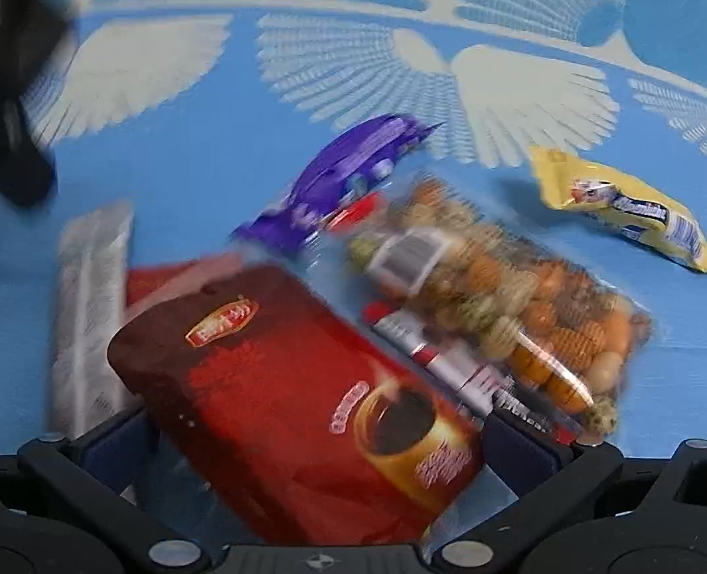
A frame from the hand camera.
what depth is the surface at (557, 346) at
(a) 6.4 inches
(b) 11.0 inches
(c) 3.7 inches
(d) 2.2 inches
a
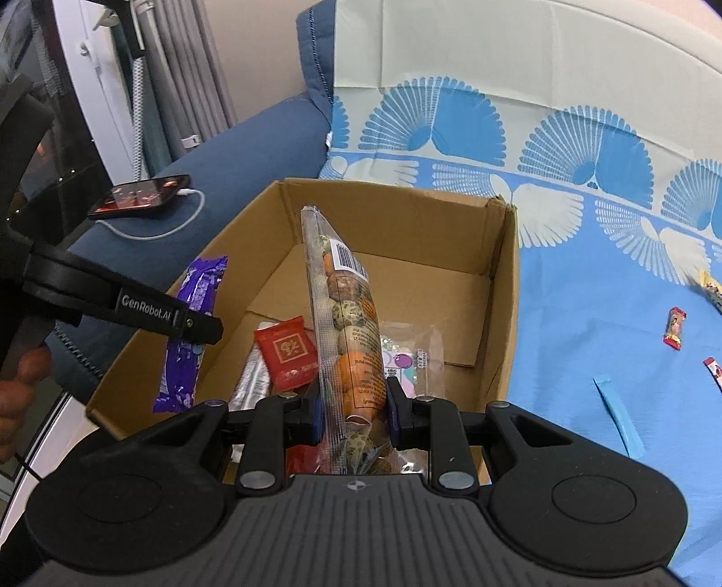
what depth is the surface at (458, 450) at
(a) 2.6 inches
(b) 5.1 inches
a
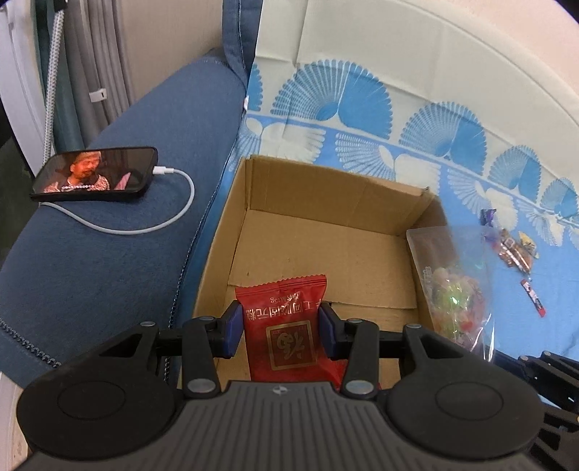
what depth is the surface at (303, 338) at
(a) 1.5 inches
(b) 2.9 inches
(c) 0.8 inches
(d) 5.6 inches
d
